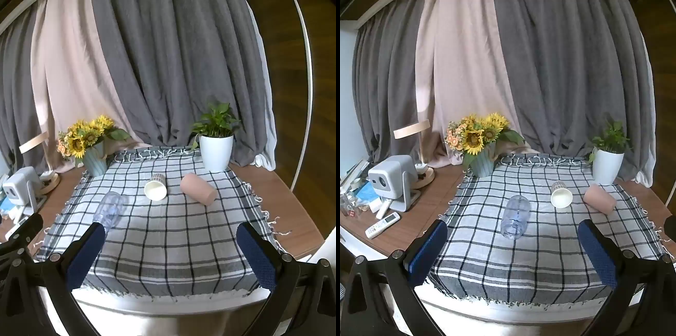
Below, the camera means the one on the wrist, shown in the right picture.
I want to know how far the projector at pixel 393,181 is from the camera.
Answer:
16.9 inches
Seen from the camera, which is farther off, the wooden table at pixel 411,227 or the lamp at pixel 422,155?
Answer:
The lamp
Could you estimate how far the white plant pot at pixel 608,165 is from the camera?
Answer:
21.5 inches
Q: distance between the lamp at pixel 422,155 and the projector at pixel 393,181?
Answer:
14.0 inches
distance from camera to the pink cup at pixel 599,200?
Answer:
17.1 inches
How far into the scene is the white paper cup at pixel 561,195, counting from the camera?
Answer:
18.8 inches
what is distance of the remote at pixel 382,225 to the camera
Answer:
15.7 inches
